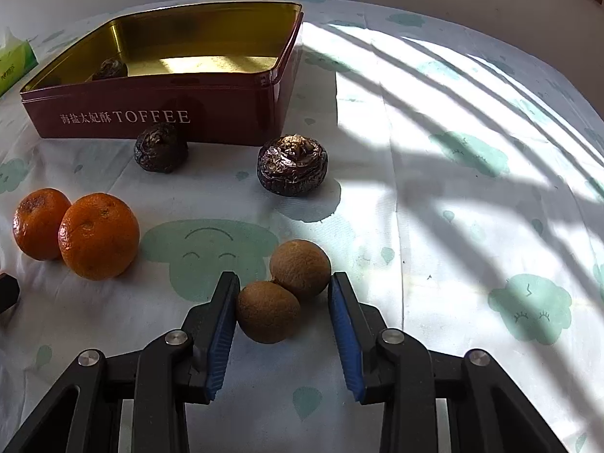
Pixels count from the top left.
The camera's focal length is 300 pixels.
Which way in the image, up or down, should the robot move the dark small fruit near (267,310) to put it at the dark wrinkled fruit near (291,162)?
up

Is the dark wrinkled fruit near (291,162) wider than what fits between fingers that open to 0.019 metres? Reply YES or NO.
YES

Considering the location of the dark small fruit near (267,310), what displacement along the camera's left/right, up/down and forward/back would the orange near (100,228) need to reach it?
0.074 metres right, 0.027 metres down, 0.012 metres back

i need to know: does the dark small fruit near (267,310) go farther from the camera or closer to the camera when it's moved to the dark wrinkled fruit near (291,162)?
farther

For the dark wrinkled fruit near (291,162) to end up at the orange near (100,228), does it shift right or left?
left

